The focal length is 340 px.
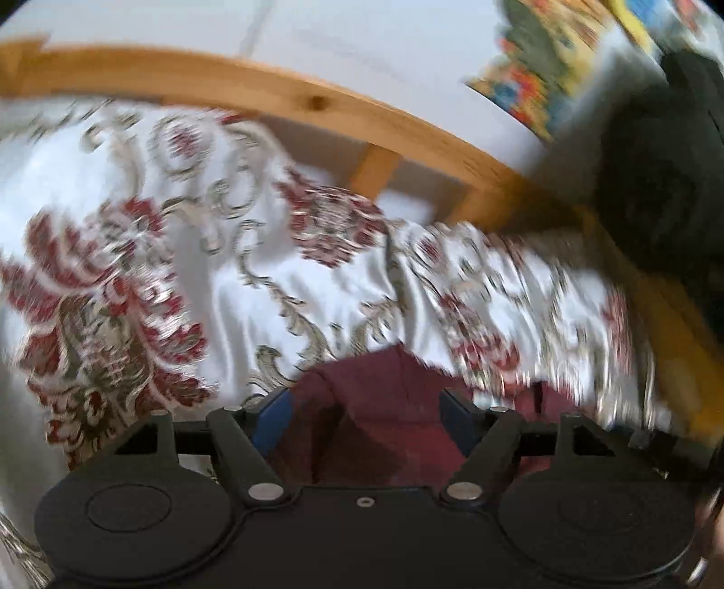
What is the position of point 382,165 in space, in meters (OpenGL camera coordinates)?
(0.021, 0.194, -0.417)

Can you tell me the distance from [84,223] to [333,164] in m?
0.32

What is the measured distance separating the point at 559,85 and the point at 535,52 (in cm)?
9.0

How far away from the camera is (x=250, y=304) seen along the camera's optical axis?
0.893ft

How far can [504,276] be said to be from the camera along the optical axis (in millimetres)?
460

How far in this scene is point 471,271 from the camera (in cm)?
45.1

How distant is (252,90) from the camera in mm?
300

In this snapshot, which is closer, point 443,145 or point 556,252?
point 443,145

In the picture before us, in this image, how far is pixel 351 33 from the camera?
1.083ft

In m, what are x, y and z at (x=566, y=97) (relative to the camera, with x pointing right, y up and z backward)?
(0.380, 0.410, -0.463)

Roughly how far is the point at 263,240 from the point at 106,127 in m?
0.19

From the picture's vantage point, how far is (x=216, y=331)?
0.789 ft

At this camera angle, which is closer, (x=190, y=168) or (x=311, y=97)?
(x=190, y=168)

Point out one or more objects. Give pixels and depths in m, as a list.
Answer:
- maroon garment (384,407): 0.253 m

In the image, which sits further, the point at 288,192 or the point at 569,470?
the point at 288,192

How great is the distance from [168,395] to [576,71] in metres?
0.76

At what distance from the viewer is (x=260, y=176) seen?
12.74 inches

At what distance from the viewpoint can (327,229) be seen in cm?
38.3
